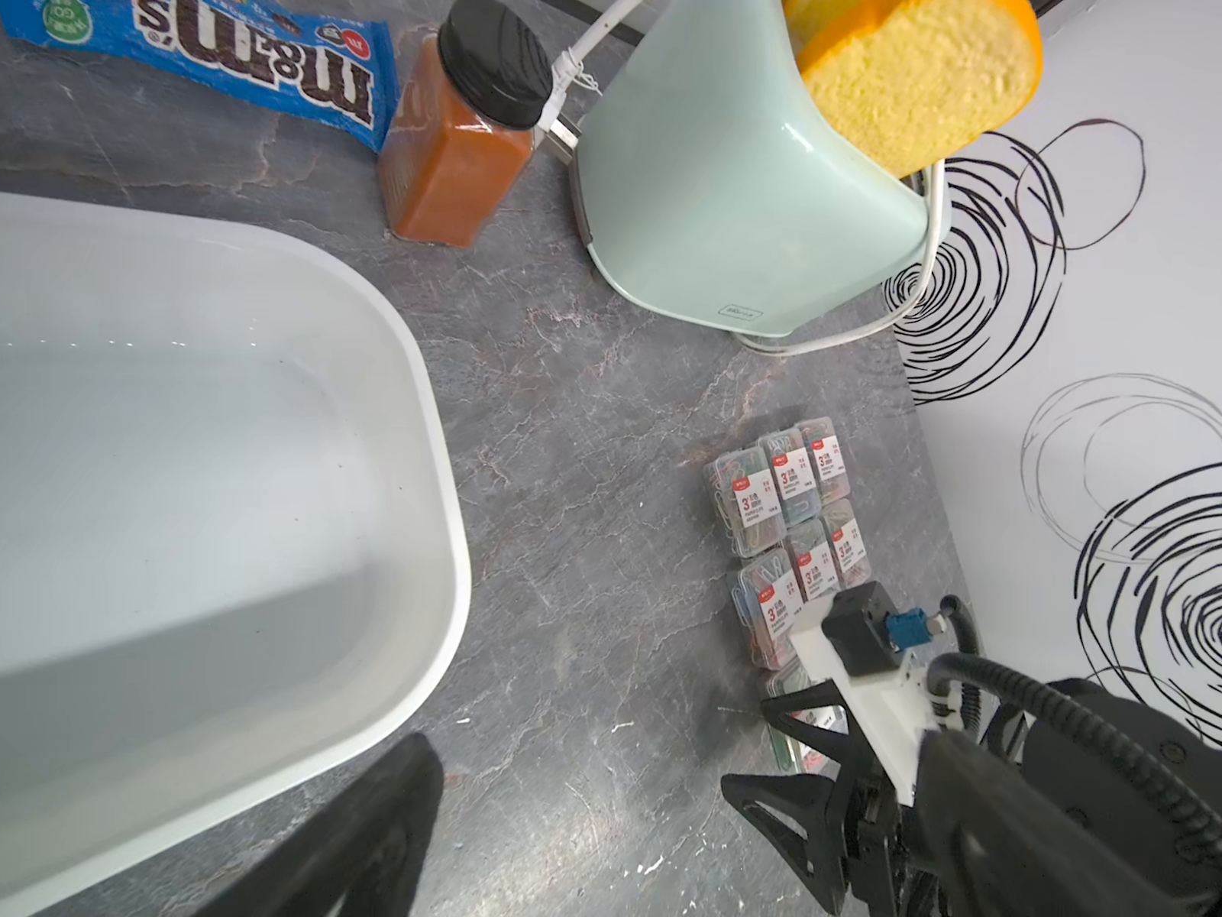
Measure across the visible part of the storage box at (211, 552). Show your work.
True span ≈ 16.6 cm
Edge pixels: (211, 220), (211, 827)
Span in the image = 827 - 220 = 607 px
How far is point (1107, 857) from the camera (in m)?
0.063
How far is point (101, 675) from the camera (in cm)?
16.8
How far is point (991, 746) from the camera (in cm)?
23.5
